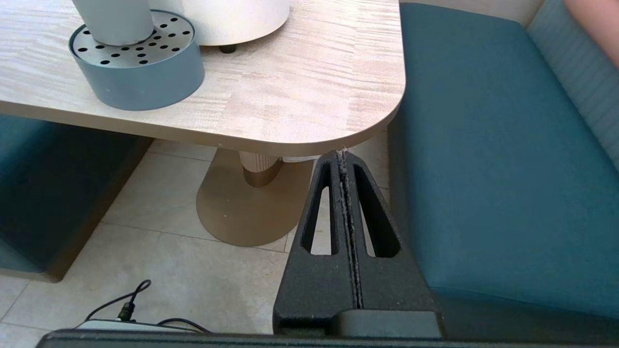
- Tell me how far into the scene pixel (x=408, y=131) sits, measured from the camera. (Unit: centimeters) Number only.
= 81.6
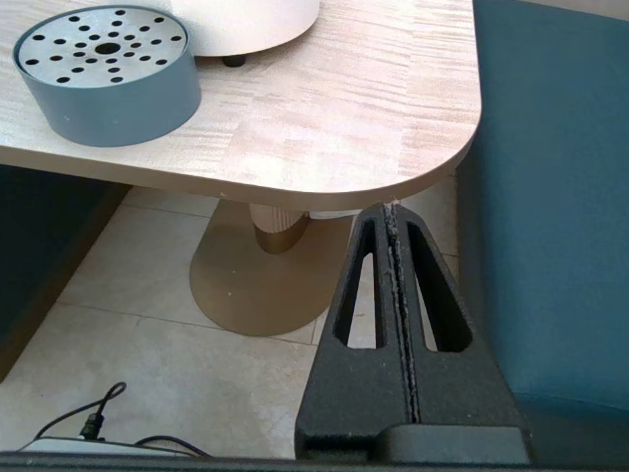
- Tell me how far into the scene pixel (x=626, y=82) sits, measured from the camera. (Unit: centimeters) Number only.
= 95.1
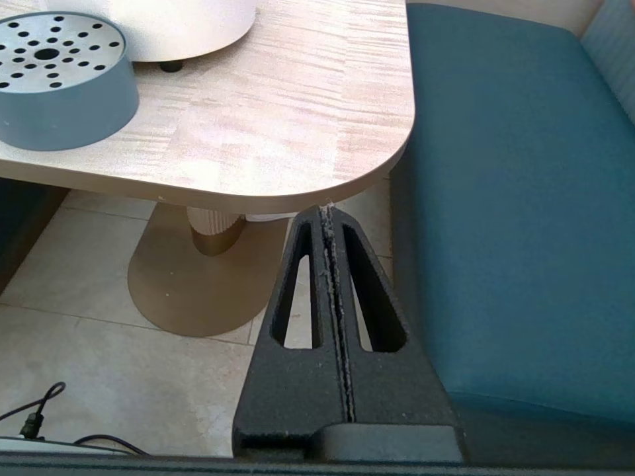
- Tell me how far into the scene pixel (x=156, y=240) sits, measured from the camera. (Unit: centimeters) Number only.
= 113.0
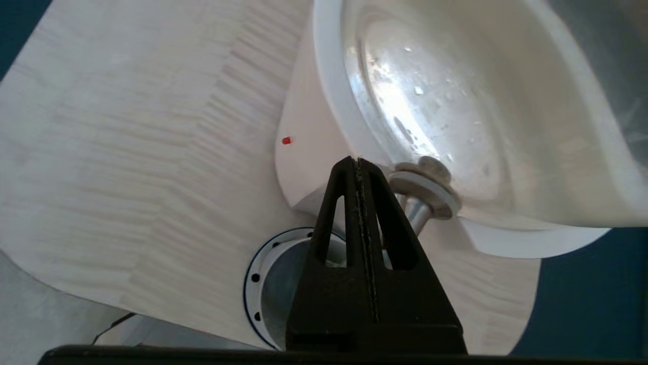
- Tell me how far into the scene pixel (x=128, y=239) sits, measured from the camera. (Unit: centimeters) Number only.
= 32.4
